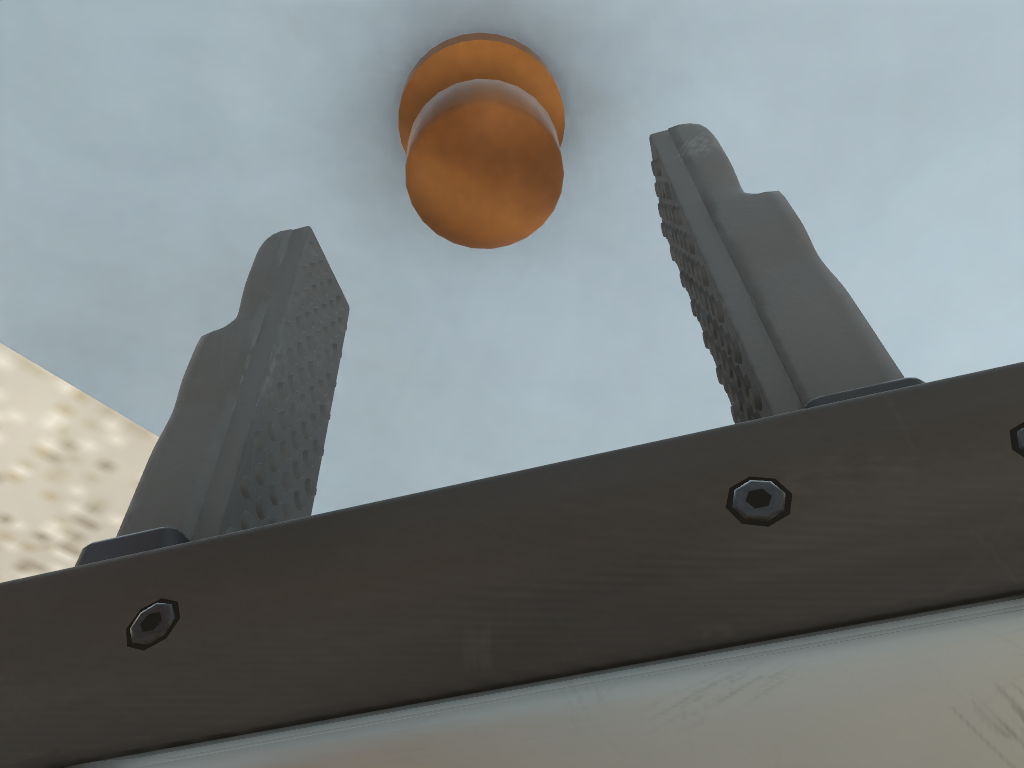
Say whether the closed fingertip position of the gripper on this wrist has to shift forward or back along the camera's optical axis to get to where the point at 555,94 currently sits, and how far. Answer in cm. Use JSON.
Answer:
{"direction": "forward", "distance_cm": 3.6}

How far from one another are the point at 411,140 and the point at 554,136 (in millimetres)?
30

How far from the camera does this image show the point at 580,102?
7.60 inches

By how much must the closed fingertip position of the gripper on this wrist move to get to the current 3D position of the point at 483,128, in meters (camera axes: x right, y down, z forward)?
(-0.001, -0.021, 0.008)

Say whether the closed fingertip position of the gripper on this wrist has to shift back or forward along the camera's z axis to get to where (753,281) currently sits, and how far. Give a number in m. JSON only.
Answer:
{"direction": "back", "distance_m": 0.050}

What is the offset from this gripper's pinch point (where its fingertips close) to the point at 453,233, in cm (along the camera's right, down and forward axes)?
(-0.8, -0.3, 2.3)

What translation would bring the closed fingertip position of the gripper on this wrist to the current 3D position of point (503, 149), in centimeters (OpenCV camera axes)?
(0.3, -1.7, 0.9)

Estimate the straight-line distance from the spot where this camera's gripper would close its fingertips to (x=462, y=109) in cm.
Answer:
2.7

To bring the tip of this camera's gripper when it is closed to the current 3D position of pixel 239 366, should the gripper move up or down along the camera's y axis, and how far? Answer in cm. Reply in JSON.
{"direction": "down", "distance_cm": 2.7}

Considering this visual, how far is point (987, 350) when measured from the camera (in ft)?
0.82

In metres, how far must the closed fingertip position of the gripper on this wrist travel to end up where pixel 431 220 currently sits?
0.03

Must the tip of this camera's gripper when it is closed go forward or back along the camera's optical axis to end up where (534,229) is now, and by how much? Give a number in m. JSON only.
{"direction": "forward", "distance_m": 0.026}

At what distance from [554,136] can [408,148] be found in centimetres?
3.1

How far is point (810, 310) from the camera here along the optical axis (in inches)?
3.65

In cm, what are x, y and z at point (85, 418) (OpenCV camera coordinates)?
(-64.7, 5.2, 120.1)

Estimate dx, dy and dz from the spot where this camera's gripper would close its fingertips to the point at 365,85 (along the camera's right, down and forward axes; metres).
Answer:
(-0.030, -0.041, 0.038)

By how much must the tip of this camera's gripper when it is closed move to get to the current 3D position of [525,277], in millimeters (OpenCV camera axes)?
(8, 0, 75)

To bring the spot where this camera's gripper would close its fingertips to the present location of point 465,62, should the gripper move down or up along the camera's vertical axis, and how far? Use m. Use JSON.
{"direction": "up", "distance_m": 0.043}

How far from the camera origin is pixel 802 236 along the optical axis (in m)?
0.10

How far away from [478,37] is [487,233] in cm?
4.7
